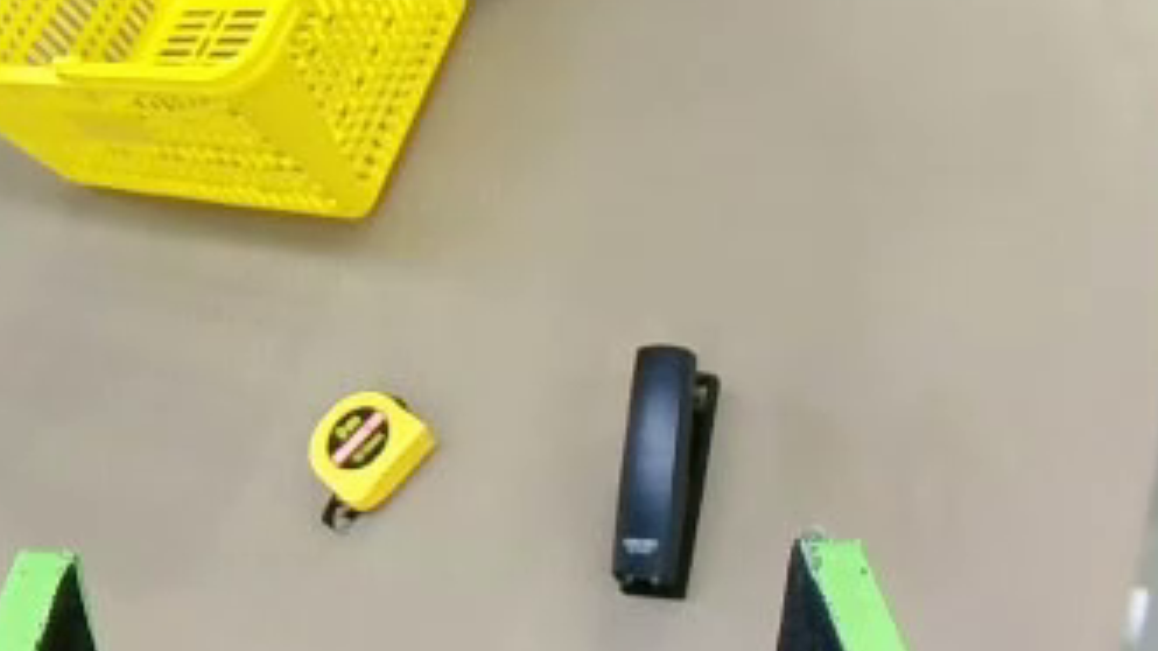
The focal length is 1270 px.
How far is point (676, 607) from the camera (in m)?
0.578
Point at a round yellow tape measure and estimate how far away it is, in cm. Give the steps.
Location: (369, 442)
Opposite edges: (328, 485), (405, 408)
Apparent size = √((405 − 328)² + (485 − 408)²) = 109 px
True size ≈ 5.9 cm
Depth = focal length × true size / apparent size = 1270 × 5.9 / 109 = 68.7 cm
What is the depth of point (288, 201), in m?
0.801
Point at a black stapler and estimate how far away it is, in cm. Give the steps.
Location: (673, 400)
Opposite edges: (646, 592), (681, 349)
Apparent size = √((681 − 646)² + (592 − 349)²) = 246 px
True size ≈ 11.6 cm
Depth = focal length × true size / apparent size = 1270 × 11.6 / 246 = 59.9 cm
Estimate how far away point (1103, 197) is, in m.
0.603
